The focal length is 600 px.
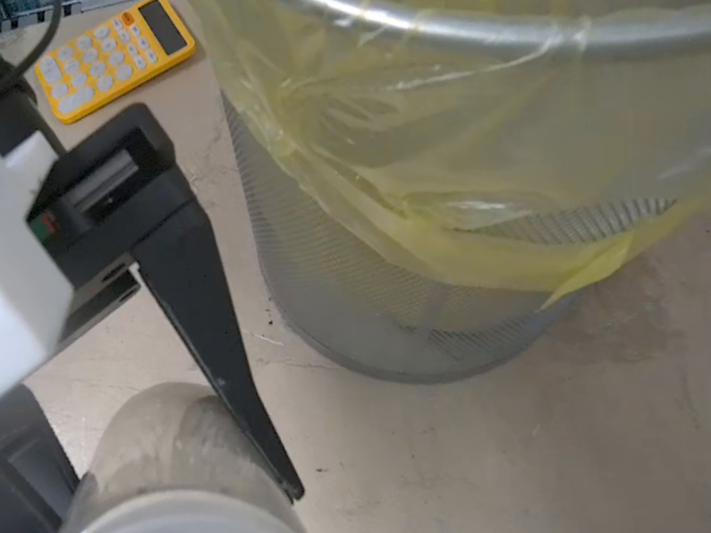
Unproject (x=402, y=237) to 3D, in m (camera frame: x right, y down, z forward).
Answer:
(0.015, -0.010, 0.240)

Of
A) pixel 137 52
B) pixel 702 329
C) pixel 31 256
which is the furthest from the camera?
pixel 137 52

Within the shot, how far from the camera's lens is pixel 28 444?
14.0 cm

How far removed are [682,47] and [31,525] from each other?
0.622ft

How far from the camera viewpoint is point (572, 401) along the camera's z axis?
423 mm

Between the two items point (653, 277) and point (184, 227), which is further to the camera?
point (653, 277)

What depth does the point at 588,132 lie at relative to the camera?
185 mm

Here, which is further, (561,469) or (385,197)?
(561,469)

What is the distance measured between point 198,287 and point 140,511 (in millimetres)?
67

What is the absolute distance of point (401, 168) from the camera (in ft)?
0.67

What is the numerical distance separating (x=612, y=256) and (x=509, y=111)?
11.0 centimetres

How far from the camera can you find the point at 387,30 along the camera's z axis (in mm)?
166

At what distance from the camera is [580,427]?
0.41m

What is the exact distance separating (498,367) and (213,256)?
31.5 cm

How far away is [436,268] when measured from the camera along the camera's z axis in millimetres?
258

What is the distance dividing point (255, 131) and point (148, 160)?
3.48 inches

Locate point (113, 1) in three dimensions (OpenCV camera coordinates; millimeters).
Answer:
(-257, -264, 610)

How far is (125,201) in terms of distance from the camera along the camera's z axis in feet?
0.45

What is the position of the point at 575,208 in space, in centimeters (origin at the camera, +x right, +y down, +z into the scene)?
(6.8, -1.7, 22.8)

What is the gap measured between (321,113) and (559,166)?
6.9 centimetres

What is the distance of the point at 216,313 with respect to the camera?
0.15 m

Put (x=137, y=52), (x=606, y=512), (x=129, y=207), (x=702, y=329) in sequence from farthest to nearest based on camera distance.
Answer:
(x=137, y=52) > (x=702, y=329) > (x=606, y=512) > (x=129, y=207)

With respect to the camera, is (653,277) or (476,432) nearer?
(476,432)
